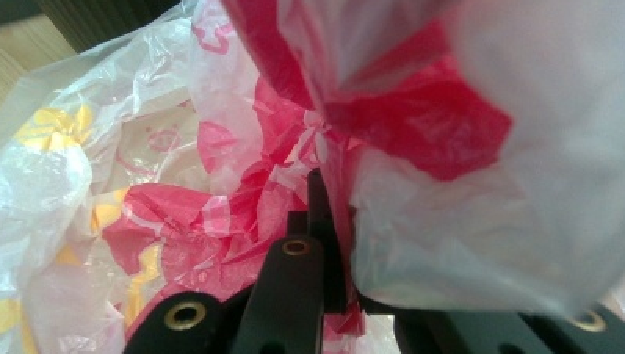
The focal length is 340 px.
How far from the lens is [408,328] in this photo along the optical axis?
0.063 metres

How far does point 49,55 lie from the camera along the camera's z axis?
26.4 centimetres

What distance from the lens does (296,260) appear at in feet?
0.236

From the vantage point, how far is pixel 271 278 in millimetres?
67

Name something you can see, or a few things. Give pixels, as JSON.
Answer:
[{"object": "bag", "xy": [483, 180]}]

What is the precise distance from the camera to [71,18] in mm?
216

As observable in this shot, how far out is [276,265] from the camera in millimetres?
71

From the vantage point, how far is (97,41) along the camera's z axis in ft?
0.748

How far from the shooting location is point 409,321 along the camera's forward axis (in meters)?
0.063
